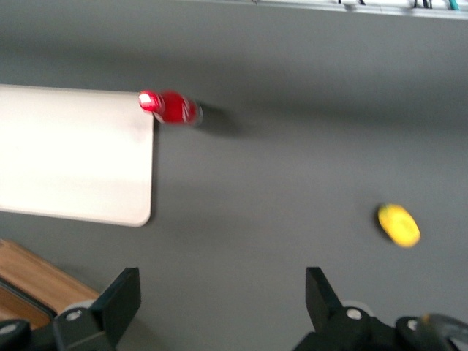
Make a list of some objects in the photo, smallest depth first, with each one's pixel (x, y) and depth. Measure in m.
- red bottle: [169, 107], 0.413 m
- yellow oval object: [395, 220], 0.506 m
- white rectangular board: [69, 153], 0.592 m

